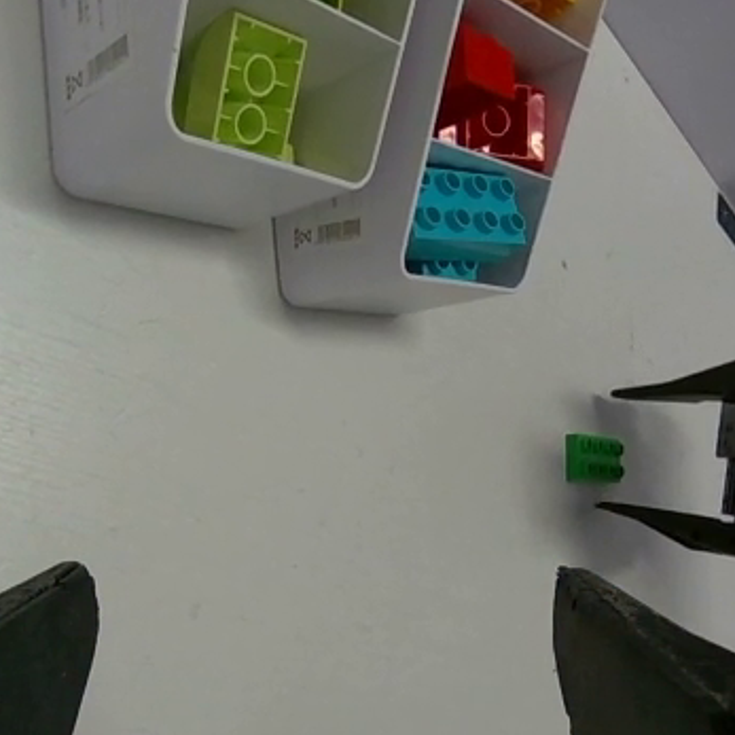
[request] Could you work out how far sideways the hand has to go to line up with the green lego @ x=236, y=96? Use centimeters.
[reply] 3.6 centimeters left
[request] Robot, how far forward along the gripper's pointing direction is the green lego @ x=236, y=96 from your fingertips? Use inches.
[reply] 8.1 inches
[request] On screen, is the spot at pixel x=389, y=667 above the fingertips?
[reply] no
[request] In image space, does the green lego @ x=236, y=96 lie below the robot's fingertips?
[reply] no
